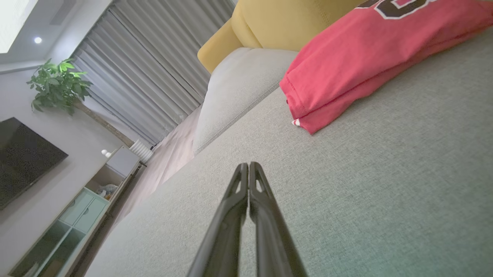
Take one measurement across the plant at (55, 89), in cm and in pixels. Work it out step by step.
Real size ≈ 69.4 cm
Endpoints: (37, 110), (73, 71)
Size in the image = √((73 − 37)² + (110 − 71)²) = 53 px
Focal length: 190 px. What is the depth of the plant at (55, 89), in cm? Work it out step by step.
Depth = focal length × real size ÷ size in the image = 190 × 69.4 ÷ 53 = 248.8 cm
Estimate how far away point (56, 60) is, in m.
2.890
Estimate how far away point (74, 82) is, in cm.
252.0
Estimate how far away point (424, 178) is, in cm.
13.4
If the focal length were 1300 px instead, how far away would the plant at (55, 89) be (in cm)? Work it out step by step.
Depth = focal length × real size ÷ size in the image = 1300 × 69.4 ÷ 53 = 1702.3 cm
